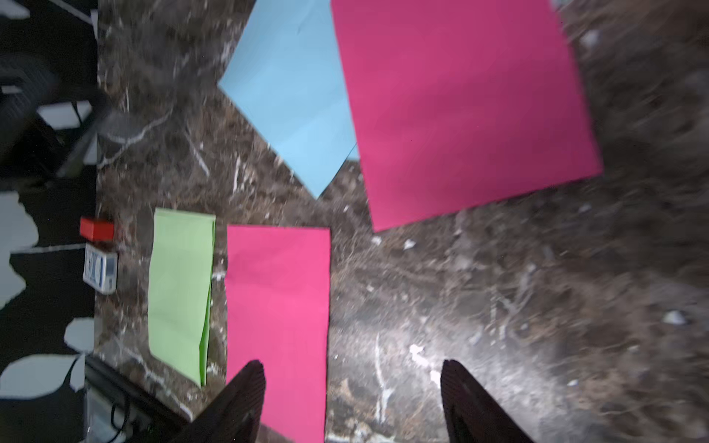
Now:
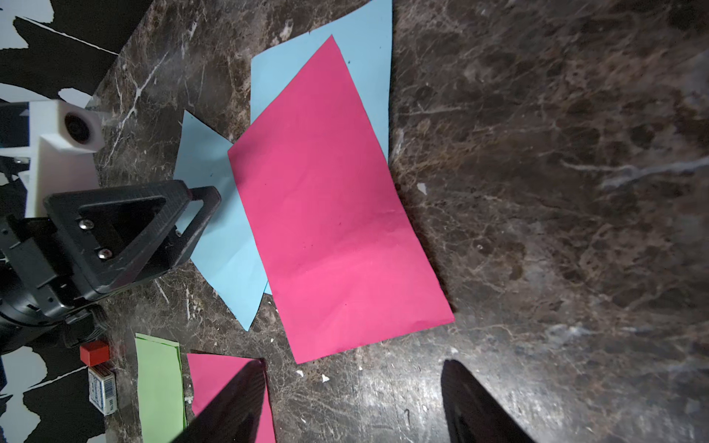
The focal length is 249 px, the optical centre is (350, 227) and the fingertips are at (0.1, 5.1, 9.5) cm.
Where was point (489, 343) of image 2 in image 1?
[631, 199]
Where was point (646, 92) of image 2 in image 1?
out of view
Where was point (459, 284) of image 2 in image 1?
[609, 140]
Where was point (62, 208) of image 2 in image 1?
out of view
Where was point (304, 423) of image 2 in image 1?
[369, 291]
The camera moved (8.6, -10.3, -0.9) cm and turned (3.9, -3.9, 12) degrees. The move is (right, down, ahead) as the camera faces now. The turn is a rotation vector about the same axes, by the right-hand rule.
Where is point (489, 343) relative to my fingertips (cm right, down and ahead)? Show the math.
Match in image 1: (631, 199)
Lens distortion: small
With the camera's turn undone = (631, 199) rotated by (-3.9, 3.9, -12) degrees = (657, 151)
Shift in y = 151 − 343 = -192 px
Pixels from centre = 151 − 227 = -76 px
Depth = (focal length × move down − pixels from centre × move ahead) ÷ shift = (249 × (-10.3) − (-76) × (-0.9)) ÷ (-192) = (-2564.7 − 68.4) ÷ (-192) = -2633.1 ÷ (-192) = 13.7 cm
Right of the camera ≈ 7.7 cm
Down from the camera ≈ 5.9 cm
Offset = (right, down, depth) − fingertips = (7.7, 5.9, 13.7) − (0.1, 5.1, 9.5) = (7.6, 0.8, 4.2) cm
Between the fingers? no
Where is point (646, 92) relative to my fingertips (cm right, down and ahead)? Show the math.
Match in image 1: out of view, so can't triangulate
Depth ≈ 10.8 cm
Right of the camera ≈ 12.9 cm
Down from the camera ≈ -5.5 cm
Offset = (right, down, depth) − fingertips = (12.9, -5.5, 10.8) − (0.1, 5.1, 9.5) = (12.8, -10.6, 1.3) cm
Between the fingers? no
